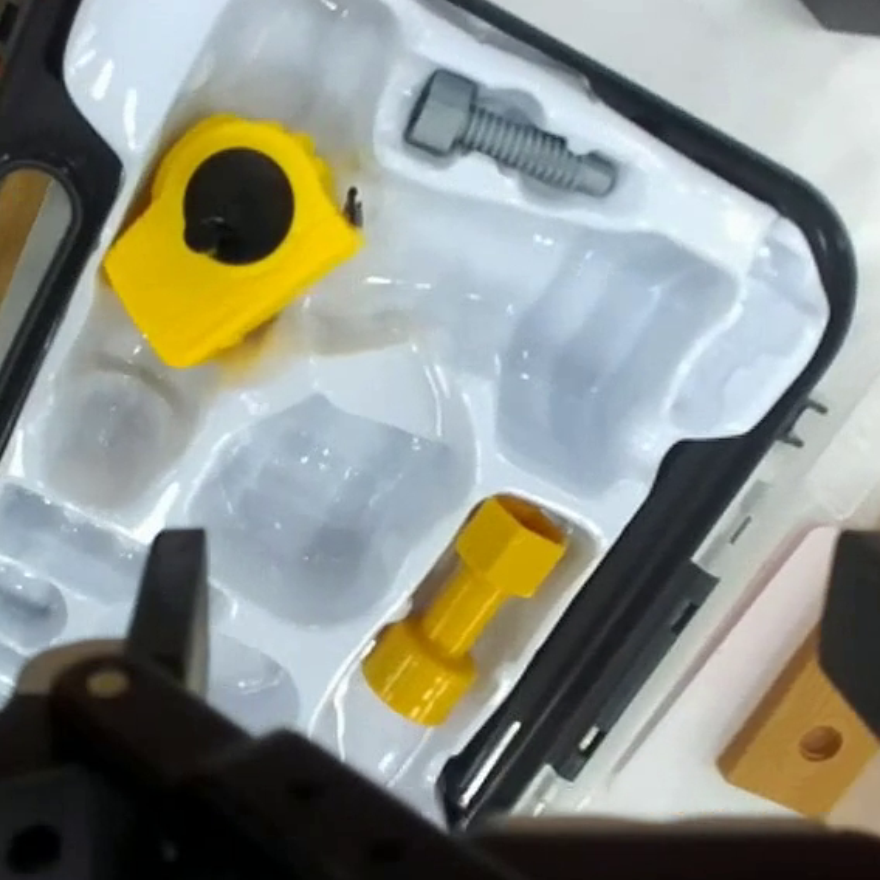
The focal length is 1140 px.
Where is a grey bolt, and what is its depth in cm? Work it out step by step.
Location: (504, 137)
Edge pixels: (415, 104), (618, 178)
Size in pixels = √((618 - 415)² + (178 - 104)²) = 216 px
Real size ≈ 5.2 cm
Distance = focal length × real size / size in pixels = 1140 × 5.2 / 216 = 27.4 cm
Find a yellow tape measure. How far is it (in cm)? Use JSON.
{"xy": [161, 264], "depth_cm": 29.8}
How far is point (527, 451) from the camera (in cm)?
30.4
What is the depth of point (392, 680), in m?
0.32
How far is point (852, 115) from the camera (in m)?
0.31
